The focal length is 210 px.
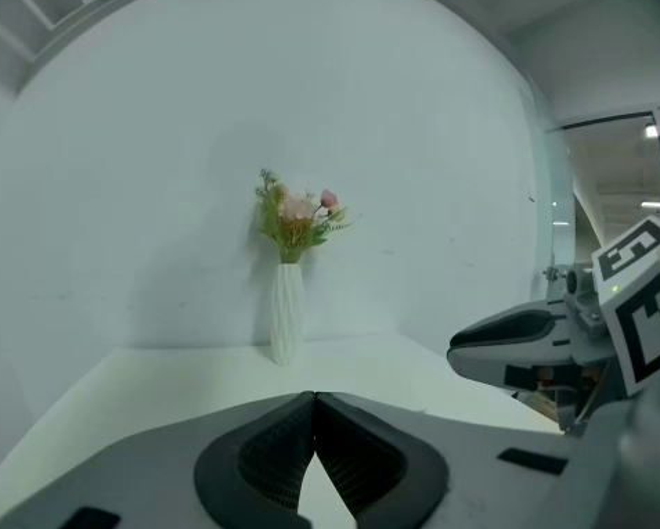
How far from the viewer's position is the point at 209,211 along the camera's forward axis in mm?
423

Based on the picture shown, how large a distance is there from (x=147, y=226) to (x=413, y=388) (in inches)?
25.64

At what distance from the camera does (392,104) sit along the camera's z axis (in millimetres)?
562

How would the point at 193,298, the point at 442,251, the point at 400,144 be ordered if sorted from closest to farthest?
the point at 193,298
the point at 400,144
the point at 442,251

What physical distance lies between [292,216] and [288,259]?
0.079 meters

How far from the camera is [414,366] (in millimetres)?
413

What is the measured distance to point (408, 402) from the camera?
0.296 m

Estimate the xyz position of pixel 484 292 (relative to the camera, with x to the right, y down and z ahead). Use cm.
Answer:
(65.7, 10.5, 77.6)

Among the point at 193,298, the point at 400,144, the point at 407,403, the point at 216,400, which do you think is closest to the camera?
the point at 216,400

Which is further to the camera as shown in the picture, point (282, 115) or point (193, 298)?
point (282, 115)

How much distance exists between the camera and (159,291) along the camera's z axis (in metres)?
0.388

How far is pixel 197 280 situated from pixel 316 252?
29.0 centimetres

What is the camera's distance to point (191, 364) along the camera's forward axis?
1.114 feet

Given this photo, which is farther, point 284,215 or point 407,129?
point 407,129

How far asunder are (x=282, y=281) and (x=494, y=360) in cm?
32.6

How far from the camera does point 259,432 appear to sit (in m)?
0.058

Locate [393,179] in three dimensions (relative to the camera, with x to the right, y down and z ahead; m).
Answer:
(0.183, -0.245, 0.578)

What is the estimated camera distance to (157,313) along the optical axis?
0.385m

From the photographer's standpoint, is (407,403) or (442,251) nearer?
(407,403)

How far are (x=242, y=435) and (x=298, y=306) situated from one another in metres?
0.323

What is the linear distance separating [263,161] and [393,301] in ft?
1.681

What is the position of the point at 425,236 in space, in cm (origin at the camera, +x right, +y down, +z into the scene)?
(29.9, -9.2, 63.3)

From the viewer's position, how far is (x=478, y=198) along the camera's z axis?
2.367 ft
